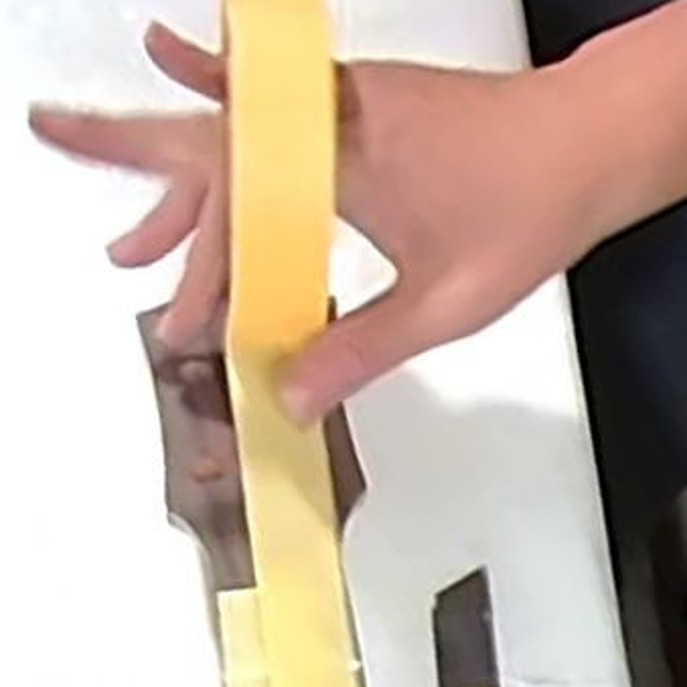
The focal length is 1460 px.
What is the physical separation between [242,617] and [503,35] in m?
0.289

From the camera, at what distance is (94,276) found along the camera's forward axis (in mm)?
532

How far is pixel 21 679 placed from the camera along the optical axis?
50.7cm

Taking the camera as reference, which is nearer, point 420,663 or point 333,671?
point 333,671

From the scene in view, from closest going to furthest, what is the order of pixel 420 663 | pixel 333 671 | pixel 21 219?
pixel 333 671 < pixel 420 663 < pixel 21 219

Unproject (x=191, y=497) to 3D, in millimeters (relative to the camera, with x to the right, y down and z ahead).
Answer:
(-42, 43, 404)

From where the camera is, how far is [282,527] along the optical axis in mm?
380

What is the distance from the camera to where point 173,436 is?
0.430m

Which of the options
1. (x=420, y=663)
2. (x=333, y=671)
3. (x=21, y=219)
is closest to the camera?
(x=333, y=671)

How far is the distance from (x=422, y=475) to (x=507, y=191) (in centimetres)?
11.2

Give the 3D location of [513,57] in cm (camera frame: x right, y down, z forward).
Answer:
(6.6, -11.0, 57.5)

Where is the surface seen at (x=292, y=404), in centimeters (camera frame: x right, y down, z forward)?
(-1.3, 1.5, 36.8)

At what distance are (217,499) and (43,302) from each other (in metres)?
0.155

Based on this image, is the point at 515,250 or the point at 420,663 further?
the point at 420,663

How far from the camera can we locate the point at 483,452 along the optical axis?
0.459m

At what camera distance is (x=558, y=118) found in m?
0.384

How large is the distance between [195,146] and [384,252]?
2.18 inches

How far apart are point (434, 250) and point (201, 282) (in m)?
0.075

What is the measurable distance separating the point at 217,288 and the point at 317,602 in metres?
0.095

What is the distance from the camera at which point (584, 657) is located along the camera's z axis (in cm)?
43.2

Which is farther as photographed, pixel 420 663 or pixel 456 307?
pixel 420 663

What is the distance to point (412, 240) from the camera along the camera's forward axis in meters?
0.374

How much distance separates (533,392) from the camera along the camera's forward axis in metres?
0.465
